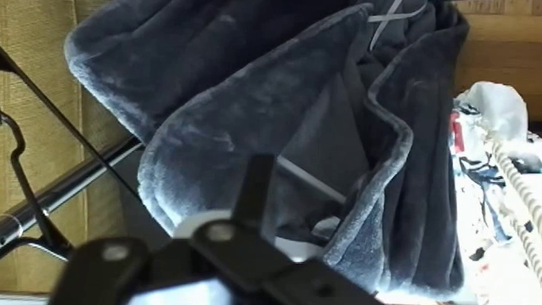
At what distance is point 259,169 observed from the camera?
150mm

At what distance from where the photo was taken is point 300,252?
496 millimetres

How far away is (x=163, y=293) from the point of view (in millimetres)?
113

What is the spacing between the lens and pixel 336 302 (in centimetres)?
9.1

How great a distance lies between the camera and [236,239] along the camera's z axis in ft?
0.38

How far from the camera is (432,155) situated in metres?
0.62

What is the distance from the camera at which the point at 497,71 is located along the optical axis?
1.10 meters

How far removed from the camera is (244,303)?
0.10 meters

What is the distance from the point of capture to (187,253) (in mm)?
120
